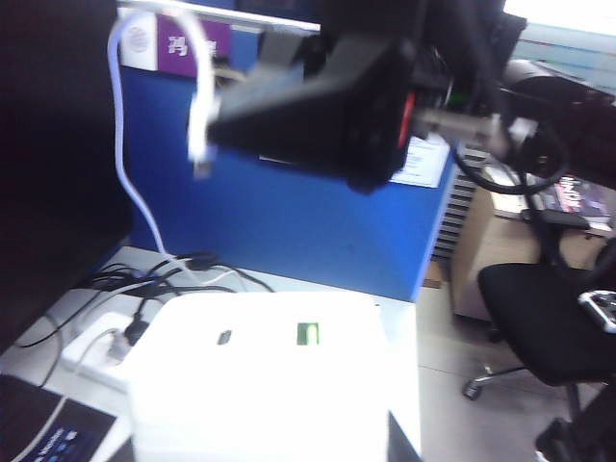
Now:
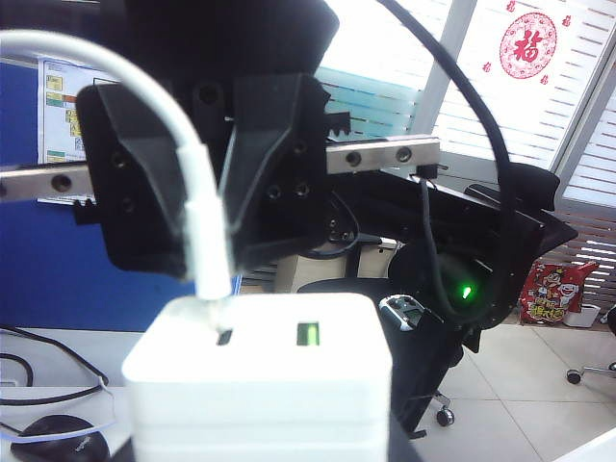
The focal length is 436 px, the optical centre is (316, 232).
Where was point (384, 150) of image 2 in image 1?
moved
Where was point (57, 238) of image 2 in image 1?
[274, 192]
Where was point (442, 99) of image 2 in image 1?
out of view
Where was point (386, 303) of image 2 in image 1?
[589, 298]
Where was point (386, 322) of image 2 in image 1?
[584, 321]
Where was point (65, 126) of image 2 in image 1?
hidden
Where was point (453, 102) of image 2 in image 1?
out of view
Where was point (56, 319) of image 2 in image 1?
[266, 264]
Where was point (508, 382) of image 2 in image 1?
out of view
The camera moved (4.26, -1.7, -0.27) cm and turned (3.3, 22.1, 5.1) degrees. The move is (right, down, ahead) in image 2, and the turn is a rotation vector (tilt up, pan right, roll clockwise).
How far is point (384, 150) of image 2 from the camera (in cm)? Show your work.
Same point in image 1: it moved, so can't triangulate
Depth ≈ 17.4 cm
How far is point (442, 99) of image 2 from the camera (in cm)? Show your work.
Same point in image 1: out of view, so can't triangulate
Depth ≈ 190.2 cm
